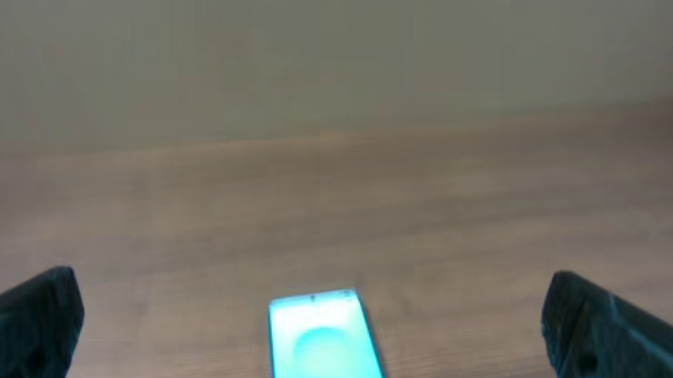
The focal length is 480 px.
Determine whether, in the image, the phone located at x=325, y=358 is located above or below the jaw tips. In the image, the phone located at x=325, y=358 is below the jaw tips.
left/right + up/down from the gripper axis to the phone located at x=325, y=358 The gripper should go 0.3 centimetres right and 20.0 centimetres down.
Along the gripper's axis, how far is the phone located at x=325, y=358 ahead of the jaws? Looks like 14.0 centimetres.
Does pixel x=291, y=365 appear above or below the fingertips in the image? Pixel x=291, y=365 appears below the fingertips in the image.
